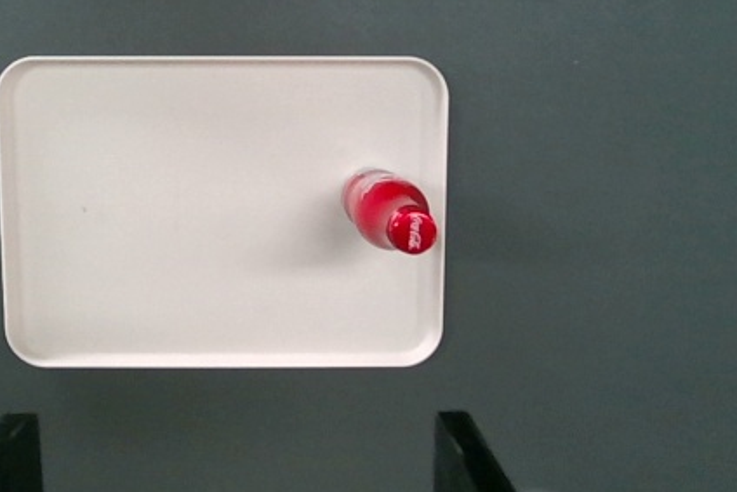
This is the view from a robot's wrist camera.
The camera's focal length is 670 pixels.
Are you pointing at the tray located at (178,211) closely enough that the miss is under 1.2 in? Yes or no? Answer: No.
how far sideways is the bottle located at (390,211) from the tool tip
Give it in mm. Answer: Right 82 mm.
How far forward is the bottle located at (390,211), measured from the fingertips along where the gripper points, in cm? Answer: Approximately 26.9 cm.
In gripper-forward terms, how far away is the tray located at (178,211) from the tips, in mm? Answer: Approximately 417 mm.
